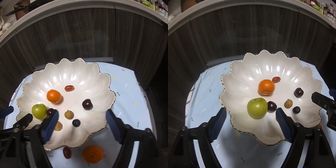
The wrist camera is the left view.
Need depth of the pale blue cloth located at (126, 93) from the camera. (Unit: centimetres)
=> The z-distance from the camera to the pale blue cloth located at (126, 93) is 23.0 centimetres.
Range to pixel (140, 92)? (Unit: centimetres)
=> Seen from the camera, pixel (140, 92) lies at a depth of 21.6 centimetres.
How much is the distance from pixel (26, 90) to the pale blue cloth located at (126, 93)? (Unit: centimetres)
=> The real-world distance between pixel (26, 90) and the pale blue cloth located at (126, 93) is approximately 33.4 centimetres.
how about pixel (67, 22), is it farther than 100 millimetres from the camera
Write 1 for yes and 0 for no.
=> 1
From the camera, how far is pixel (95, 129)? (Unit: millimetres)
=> In camera coordinates, pixel (95, 129) has a depth of 136 millimetres.
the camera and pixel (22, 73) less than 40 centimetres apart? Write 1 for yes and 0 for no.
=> 0
